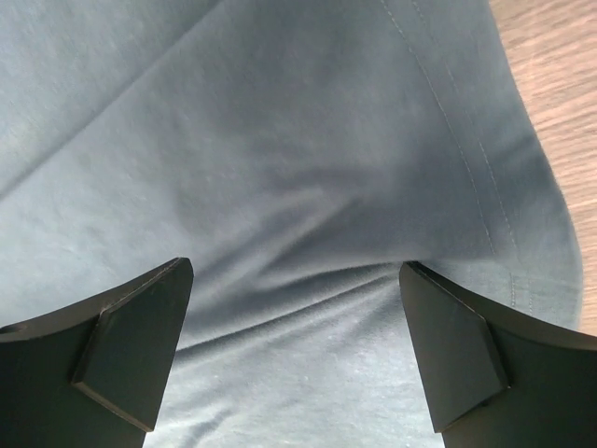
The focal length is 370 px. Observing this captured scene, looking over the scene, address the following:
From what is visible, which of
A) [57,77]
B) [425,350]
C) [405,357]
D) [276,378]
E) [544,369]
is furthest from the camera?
[276,378]

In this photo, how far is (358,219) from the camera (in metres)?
0.15

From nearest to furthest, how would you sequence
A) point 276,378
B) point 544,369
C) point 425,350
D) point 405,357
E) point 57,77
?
point 544,369, point 425,350, point 57,77, point 405,357, point 276,378

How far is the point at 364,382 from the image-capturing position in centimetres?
19.3

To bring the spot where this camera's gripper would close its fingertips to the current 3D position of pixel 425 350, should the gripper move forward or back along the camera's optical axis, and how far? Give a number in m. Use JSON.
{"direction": "back", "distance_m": 0.030}

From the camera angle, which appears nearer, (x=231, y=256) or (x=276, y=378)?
(x=231, y=256)

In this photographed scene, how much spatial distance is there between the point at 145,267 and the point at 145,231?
0.02 metres

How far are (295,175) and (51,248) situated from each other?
0.14 metres

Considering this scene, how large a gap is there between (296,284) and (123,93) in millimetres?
108

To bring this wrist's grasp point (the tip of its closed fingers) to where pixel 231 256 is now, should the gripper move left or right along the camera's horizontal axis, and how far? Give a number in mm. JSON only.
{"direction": "left", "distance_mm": 29}

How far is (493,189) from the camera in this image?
0.13 meters

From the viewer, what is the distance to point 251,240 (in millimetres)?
163

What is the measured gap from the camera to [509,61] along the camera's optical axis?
4.39 inches

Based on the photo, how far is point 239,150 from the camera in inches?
5.67

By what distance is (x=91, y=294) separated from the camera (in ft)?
0.67

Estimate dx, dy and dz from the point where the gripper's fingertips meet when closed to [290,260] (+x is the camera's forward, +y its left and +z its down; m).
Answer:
(0.015, 0.001, -0.001)

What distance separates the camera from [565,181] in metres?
0.12

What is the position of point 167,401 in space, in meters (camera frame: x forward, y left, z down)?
(0.241, 0.088, 0.118)

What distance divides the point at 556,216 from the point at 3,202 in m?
0.25

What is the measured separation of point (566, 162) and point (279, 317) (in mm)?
136

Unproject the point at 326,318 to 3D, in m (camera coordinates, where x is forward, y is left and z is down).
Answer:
(0.177, -0.013, 0.046)

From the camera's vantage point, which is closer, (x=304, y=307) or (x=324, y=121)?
(x=324, y=121)

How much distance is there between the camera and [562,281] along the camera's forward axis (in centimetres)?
14.3

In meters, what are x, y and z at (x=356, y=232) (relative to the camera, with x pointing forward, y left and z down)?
(0.151, -0.023, 0.004)

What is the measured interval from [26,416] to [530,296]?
16.7 centimetres

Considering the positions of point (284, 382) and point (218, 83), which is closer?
point (218, 83)

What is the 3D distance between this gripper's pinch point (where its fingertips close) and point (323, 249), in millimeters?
17
